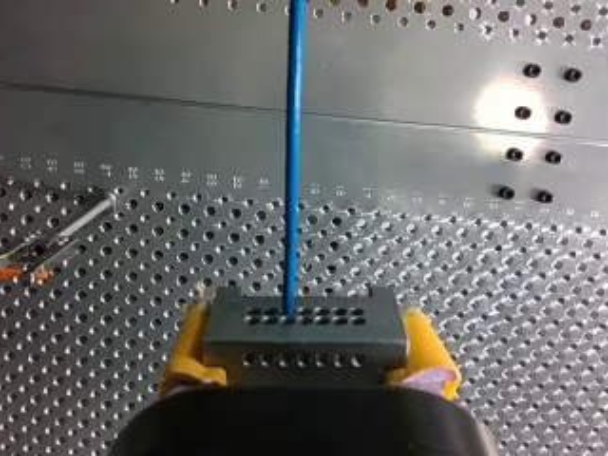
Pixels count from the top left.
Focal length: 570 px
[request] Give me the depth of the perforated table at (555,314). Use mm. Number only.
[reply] 476
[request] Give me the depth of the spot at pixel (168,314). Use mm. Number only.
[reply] 473
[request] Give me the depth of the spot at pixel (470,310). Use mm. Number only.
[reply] 474
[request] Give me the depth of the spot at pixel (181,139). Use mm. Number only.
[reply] 431
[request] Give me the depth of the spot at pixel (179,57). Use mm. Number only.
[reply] 415
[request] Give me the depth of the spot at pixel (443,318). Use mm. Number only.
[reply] 476
